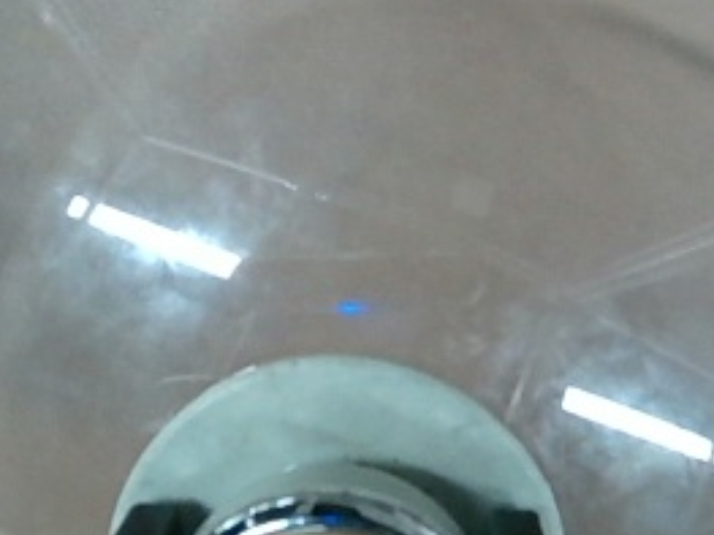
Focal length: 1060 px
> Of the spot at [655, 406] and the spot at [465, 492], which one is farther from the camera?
The spot at [655, 406]
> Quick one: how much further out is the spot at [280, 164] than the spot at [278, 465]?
Approximately 112 mm
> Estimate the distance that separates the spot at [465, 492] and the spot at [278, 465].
Approximately 28 mm
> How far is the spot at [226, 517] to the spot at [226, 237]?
Approximately 141 mm
